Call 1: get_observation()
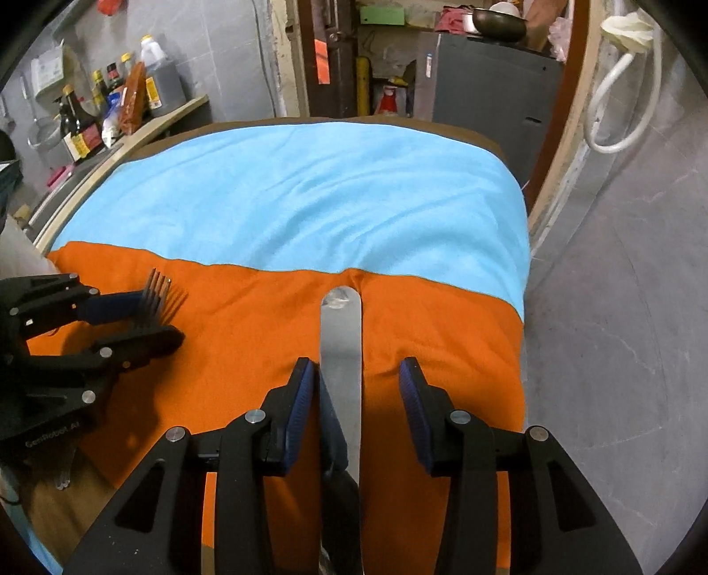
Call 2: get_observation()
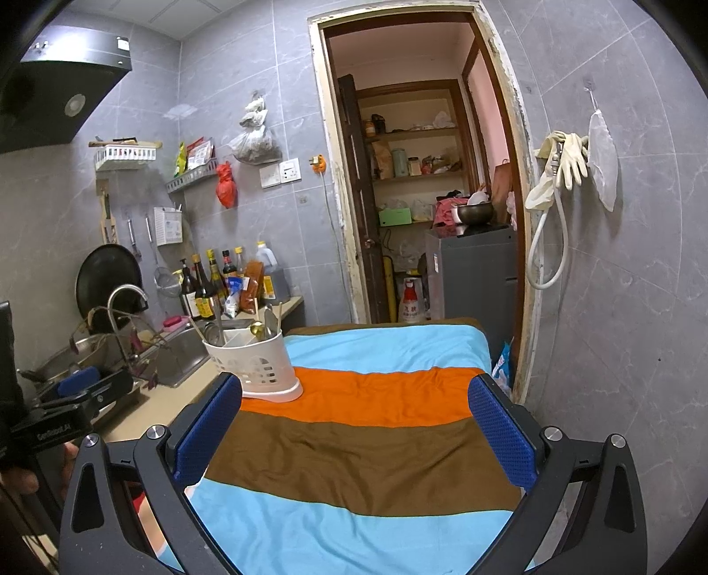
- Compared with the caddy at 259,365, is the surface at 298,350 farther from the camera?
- yep
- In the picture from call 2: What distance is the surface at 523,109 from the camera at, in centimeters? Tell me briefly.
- Looks like 67.5 cm.
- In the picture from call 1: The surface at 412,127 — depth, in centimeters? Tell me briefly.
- Depth: 20.1 cm.
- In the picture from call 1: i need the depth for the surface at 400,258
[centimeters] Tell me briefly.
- Approximately 14.9 cm.
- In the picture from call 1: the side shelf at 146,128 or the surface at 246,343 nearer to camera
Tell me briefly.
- The surface at 246,343, by the look of it.
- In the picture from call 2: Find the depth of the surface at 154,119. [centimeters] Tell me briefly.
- I'd say 80.0 cm.
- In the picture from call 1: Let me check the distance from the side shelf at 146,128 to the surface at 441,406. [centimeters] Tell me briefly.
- Approximately 73.3 cm.
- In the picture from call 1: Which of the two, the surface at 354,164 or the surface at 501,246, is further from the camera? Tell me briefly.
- The surface at 354,164, it's more distant.
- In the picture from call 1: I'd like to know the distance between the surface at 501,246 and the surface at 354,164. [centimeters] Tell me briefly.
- Around 11.7 cm.
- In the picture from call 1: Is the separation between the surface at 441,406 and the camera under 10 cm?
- yep
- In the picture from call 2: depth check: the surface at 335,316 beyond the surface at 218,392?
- yep
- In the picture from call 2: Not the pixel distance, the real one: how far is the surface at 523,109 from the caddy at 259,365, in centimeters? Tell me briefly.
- About 116.3 cm.
